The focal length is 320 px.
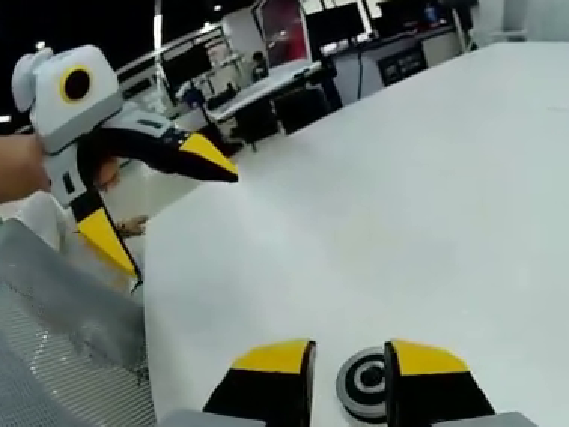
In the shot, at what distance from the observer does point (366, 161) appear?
39.0 centimetres

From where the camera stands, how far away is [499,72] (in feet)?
1.596

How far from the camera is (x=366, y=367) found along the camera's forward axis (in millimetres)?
150

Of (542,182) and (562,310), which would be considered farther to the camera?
(542,182)

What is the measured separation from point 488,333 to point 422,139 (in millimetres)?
297

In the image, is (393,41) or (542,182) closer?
(542,182)

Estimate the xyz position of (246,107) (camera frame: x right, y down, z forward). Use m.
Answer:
(-0.090, -0.228, 0.666)

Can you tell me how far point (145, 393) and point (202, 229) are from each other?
24.0 cm

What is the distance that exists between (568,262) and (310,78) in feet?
2.151

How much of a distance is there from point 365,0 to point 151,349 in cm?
437.0

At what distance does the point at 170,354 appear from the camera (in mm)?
248

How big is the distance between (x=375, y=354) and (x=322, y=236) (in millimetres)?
154

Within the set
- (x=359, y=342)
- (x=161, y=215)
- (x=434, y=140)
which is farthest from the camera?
(x=161, y=215)

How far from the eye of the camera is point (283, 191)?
417 millimetres

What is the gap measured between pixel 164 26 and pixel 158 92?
103.5 cm

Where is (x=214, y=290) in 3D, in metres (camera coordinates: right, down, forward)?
(-0.070, 0.075, 0.300)

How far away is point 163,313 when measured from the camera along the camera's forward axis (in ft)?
0.988

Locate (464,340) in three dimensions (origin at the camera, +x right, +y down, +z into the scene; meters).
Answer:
(0.100, 0.078, 0.153)

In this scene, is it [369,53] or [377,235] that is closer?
[377,235]

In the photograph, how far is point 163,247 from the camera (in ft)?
1.419

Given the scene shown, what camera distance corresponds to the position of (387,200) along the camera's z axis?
0.301m

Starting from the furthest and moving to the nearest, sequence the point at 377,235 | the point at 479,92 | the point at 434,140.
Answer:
the point at 479,92 > the point at 434,140 > the point at 377,235

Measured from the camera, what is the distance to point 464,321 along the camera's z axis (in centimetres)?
16.3
